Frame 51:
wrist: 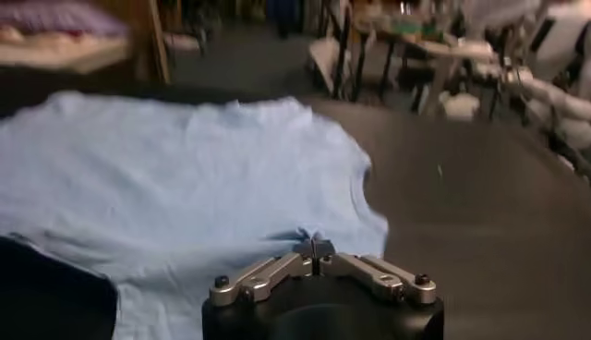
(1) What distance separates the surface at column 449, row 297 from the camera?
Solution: The surface at column 449, row 297 appears at a camera distance of 29.0 centimetres.
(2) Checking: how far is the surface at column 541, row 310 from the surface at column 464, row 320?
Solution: The distance from the surface at column 541, row 310 to the surface at column 464, row 320 is 8.4 centimetres.
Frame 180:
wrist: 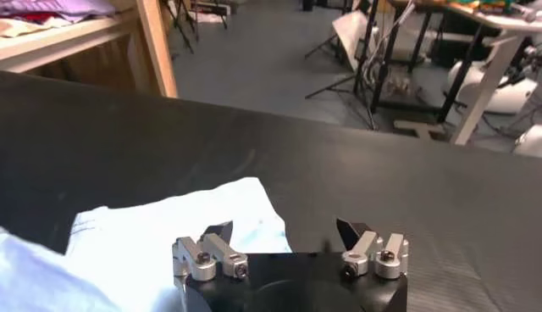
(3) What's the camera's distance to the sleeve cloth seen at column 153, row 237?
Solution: The photo places the sleeve cloth seen at column 153, row 237 at a depth of 22.2 centimetres.
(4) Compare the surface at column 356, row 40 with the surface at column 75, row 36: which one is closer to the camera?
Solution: In the depth comparison of the surface at column 356, row 40 and the surface at column 75, row 36, the closer one is the surface at column 75, row 36.
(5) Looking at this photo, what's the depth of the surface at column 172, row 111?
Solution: In this image, the depth of the surface at column 172, row 111 is roughly 38.3 centimetres.
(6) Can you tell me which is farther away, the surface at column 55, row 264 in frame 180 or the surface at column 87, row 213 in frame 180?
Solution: Of the surface at column 55, row 264 in frame 180 and the surface at column 87, row 213 in frame 180, the more distant from the viewpoint is the surface at column 87, row 213 in frame 180.
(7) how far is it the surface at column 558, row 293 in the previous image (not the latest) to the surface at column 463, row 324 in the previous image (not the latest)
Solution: Between the surface at column 558, row 293 in the previous image (not the latest) and the surface at column 463, row 324 in the previous image (not the latest), the distance is 12.4 centimetres.
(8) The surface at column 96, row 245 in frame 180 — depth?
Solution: The estimated depth of the surface at column 96, row 245 in frame 180 from the camera is 21.3 centimetres.
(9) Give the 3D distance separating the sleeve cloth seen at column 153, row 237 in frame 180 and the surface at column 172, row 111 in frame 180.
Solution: Between the sleeve cloth seen at column 153, row 237 in frame 180 and the surface at column 172, row 111 in frame 180, the distance is 21.1 centimetres.
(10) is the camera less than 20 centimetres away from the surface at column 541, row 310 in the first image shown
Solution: no
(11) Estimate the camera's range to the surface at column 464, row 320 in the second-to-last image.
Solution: From the lens, the surface at column 464, row 320 in the second-to-last image is about 27.2 centimetres away.
